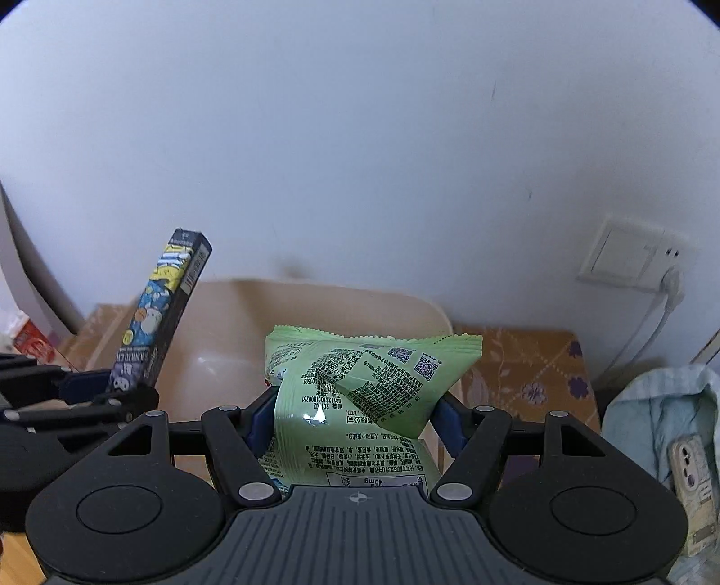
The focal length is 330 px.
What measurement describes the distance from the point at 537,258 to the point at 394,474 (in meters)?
0.305

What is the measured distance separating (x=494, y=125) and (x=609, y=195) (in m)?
0.138

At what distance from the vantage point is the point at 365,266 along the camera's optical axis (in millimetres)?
360

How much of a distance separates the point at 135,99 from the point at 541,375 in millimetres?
526

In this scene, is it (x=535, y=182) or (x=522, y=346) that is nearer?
(x=535, y=182)

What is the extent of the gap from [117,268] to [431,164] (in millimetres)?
448

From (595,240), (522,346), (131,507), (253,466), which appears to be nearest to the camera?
(131,507)

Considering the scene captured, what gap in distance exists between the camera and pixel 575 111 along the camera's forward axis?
19.2 cm

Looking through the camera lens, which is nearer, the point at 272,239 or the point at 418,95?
the point at 418,95

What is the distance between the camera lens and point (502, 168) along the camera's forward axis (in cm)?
25.0

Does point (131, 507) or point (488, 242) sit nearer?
point (131, 507)

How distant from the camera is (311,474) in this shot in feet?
0.323

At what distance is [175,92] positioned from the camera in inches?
8.68

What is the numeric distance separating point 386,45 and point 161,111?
0.216 meters

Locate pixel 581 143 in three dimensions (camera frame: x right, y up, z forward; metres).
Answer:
(0.193, 0.154, 0.212)

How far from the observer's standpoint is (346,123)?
0.796 ft

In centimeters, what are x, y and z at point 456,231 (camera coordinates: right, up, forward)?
(9.7, 8.8, 30.9)

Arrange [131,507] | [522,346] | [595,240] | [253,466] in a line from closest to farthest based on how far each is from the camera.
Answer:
[131,507], [253,466], [595,240], [522,346]

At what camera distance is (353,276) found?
37.3cm

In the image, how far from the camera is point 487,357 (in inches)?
14.20

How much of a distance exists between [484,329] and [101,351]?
0.417 meters

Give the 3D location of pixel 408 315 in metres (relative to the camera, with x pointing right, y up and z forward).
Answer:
(0.042, 0.006, 0.275)

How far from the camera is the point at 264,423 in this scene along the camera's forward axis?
100 millimetres
